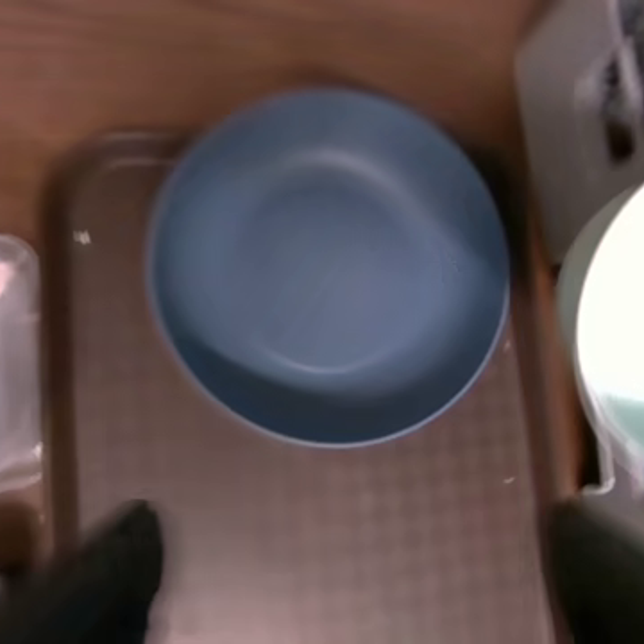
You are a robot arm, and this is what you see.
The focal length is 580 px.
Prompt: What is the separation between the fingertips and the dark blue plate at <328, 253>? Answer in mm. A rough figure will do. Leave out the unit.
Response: 282

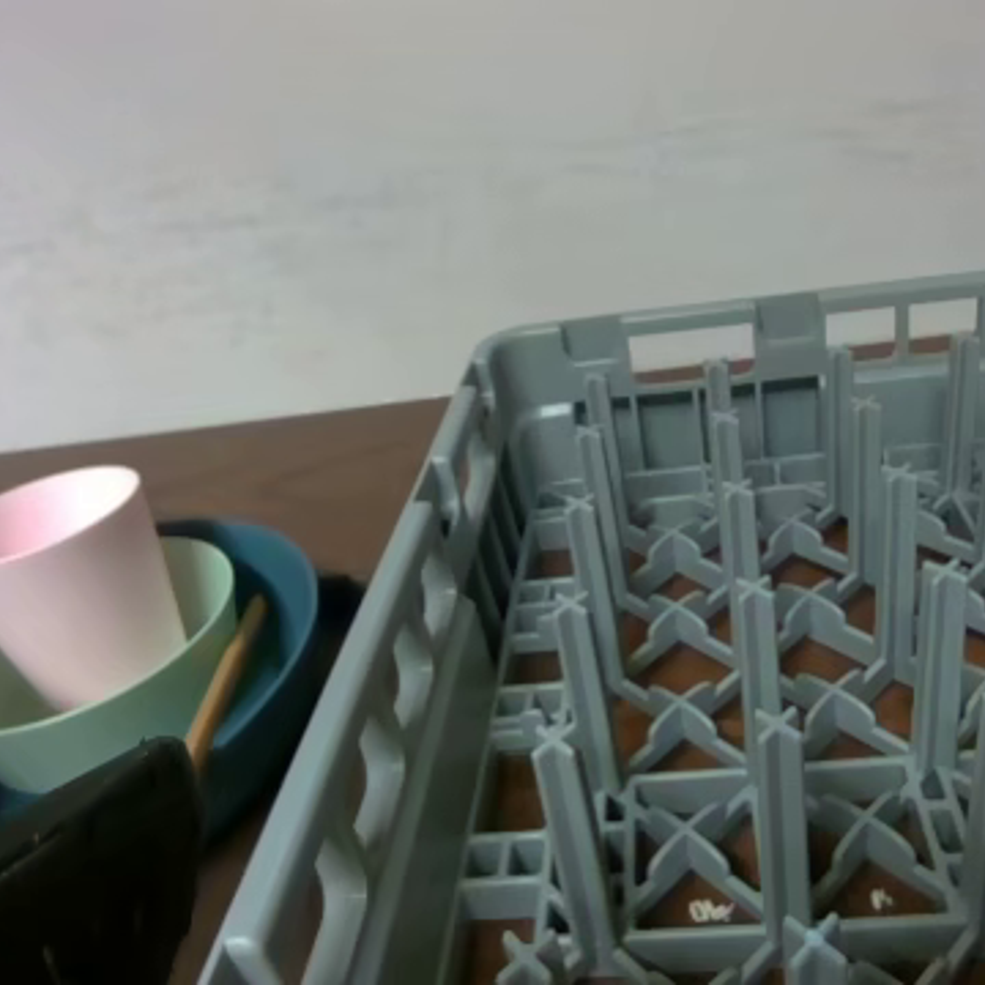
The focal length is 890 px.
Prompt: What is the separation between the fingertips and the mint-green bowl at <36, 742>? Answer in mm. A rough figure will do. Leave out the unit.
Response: 291

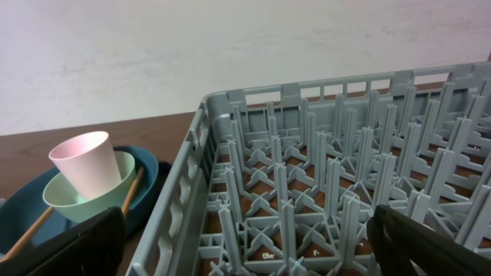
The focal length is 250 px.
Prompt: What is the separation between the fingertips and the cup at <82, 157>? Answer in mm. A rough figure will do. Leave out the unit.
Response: 298

